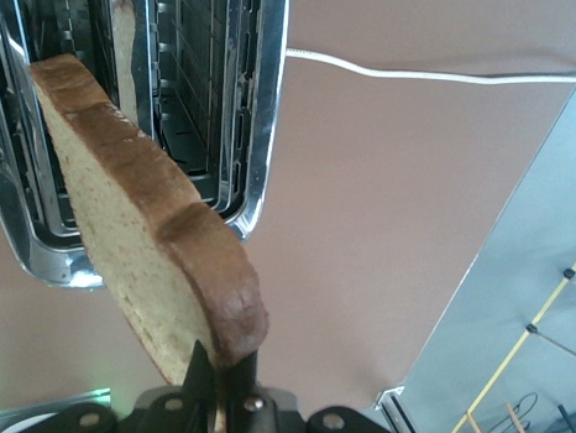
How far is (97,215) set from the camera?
19.0 cm

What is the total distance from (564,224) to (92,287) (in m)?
2.913

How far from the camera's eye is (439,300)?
2.775 feet

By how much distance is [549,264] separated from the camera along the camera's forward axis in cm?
292.9

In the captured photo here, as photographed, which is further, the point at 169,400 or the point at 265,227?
the point at 265,227

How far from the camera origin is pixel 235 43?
0.234 meters

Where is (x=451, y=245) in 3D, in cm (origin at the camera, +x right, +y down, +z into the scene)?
(25.0, 4.4, 75.2)

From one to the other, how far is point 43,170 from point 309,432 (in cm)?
18.8

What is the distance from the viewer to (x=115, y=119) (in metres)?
0.169

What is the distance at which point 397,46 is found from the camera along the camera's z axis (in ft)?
1.592

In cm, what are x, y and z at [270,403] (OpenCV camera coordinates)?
(-0.5, 4.7, 12.1)

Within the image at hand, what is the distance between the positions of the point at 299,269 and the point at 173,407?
0.534m

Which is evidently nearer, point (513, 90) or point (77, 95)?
point (77, 95)

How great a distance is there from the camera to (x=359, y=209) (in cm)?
61.9

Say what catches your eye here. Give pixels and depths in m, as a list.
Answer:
- bread (140, 236): 0.152 m

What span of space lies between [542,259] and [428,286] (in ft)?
7.907

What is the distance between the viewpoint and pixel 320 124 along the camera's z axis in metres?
0.509

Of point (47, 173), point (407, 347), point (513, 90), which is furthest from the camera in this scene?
point (407, 347)
